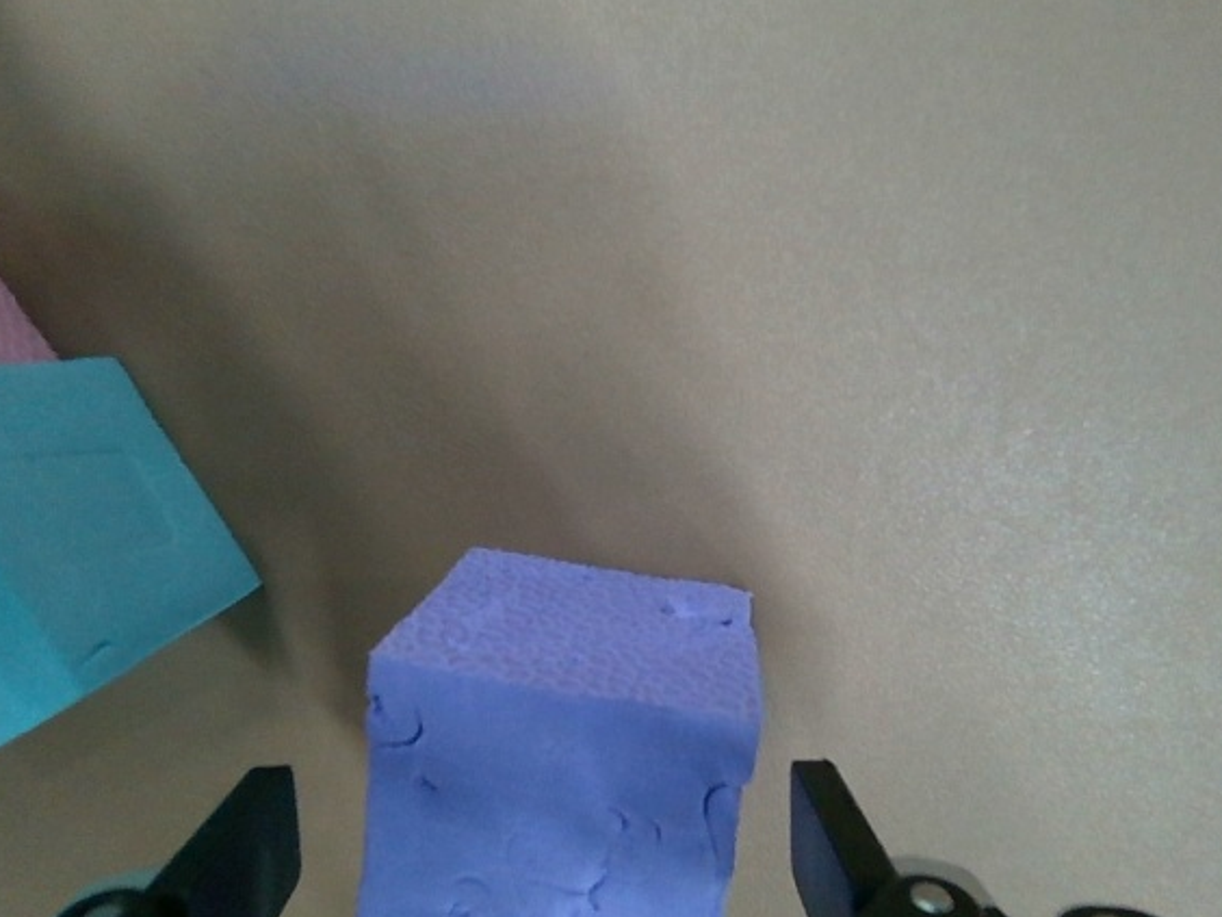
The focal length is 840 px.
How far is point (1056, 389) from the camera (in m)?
0.162
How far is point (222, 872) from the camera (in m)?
0.119
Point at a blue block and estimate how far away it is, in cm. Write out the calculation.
Location: (564, 712)
Edges: (370, 766), (743, 786)
Size in pixels = sqrt((743 - 370)^2 + (786 - 766)^2) = 374 px
Actual size: about 5.7 cm
Depth = focal length * actual size / size in pixels = 840 * 5.7 / 374 = 12.8 cm
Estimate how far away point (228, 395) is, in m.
0.184
